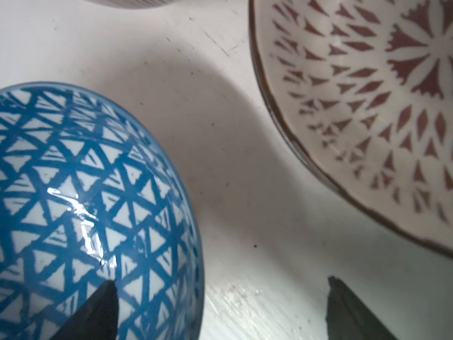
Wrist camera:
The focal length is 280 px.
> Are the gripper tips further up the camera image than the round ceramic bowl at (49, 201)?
No.
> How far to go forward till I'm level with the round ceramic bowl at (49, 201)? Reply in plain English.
The round ceramic bowl at (49, 201) is 4.2 cm ahead.
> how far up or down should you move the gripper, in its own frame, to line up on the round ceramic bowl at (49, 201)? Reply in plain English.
0.3 cm up in the wrist view.
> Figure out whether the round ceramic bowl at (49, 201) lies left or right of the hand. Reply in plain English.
My answer: left.
